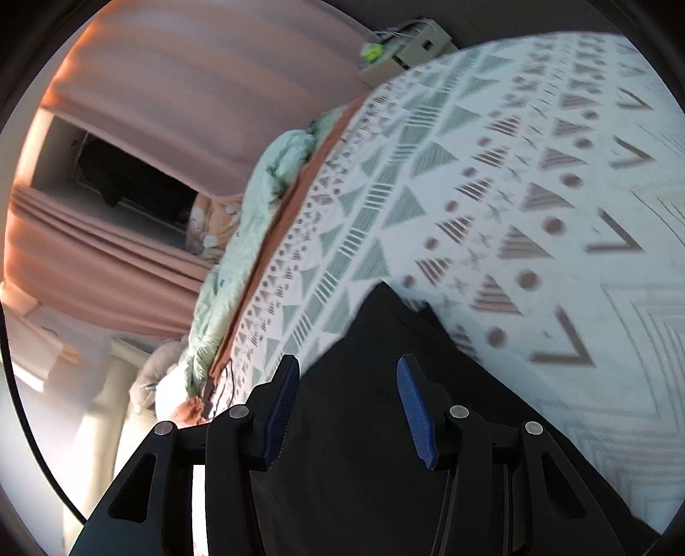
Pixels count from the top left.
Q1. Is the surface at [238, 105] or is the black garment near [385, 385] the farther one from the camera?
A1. The surface at [238, 105].

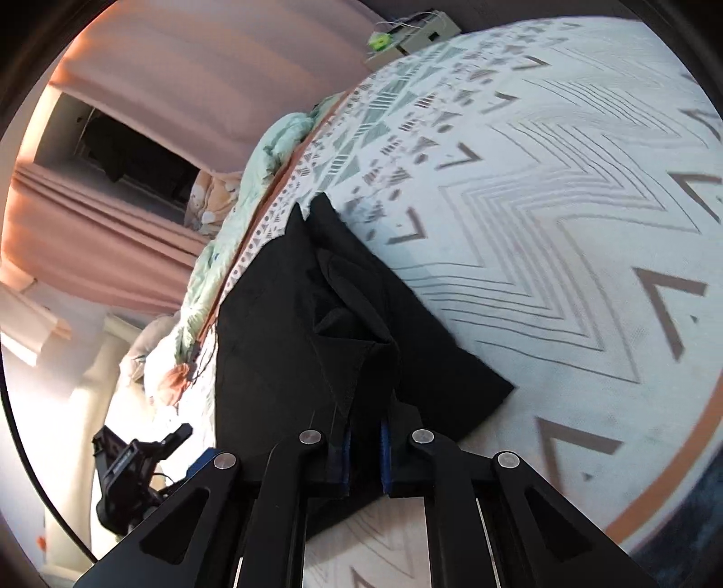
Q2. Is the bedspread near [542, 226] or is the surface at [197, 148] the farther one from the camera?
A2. The surface at [197, 148].

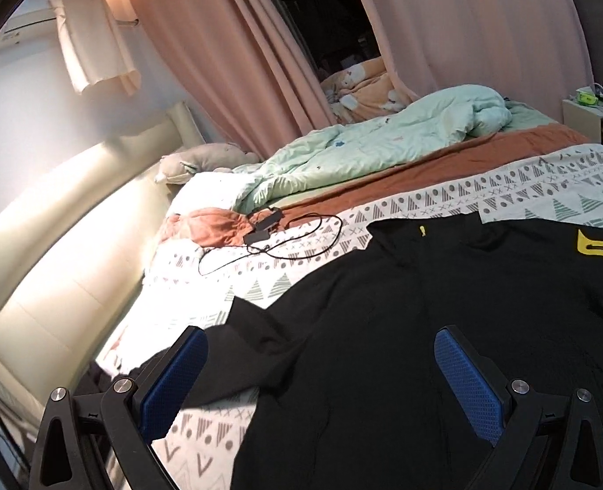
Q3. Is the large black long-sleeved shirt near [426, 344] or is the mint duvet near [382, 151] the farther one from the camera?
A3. The mint duvet.

